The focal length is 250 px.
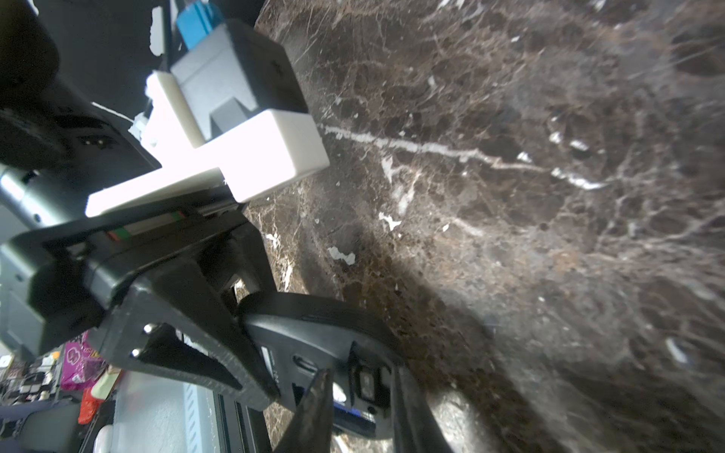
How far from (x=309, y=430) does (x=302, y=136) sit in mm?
84

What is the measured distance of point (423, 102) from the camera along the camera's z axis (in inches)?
6.42

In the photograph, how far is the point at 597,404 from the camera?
86 millimetres

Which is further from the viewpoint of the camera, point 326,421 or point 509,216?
point 509,216

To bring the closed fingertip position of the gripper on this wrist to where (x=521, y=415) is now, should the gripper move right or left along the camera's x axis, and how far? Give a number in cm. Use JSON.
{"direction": "right", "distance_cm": 6.3}

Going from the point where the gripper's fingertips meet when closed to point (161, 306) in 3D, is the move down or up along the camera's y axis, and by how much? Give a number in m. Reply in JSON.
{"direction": "up", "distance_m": 0.023}

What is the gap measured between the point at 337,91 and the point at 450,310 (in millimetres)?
199

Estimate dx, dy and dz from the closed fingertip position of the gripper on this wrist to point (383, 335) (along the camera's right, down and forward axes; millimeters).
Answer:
(9, -12, 8)

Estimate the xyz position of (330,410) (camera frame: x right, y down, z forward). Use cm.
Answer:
(-0.9, 5.5, 8.5)

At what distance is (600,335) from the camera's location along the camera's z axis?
89 mm

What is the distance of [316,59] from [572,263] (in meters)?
0.282

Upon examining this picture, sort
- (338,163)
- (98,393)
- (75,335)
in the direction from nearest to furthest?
(75,335), (338,163), (98,393)

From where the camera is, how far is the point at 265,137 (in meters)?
0.081

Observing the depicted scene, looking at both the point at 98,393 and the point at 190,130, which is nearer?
the point at 190,130

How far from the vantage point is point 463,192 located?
133 mm

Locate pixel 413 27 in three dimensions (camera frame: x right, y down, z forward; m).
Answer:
(0.039, -0.138, 0.183)

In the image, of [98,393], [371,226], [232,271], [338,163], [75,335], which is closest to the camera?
[75,335]

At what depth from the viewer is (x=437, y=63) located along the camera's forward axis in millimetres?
162

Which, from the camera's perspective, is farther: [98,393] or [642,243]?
[98,393]

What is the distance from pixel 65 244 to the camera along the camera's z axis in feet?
0.309

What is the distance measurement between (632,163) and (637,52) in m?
0.042

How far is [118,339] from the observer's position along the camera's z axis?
111mm

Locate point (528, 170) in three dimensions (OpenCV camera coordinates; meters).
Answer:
(0.077, -0.026, 0.115)

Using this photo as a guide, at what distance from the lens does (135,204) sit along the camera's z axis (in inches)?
4.39

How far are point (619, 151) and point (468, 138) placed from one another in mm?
60

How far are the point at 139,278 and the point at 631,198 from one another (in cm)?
18.6

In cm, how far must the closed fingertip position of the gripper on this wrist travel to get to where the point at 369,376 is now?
0.5
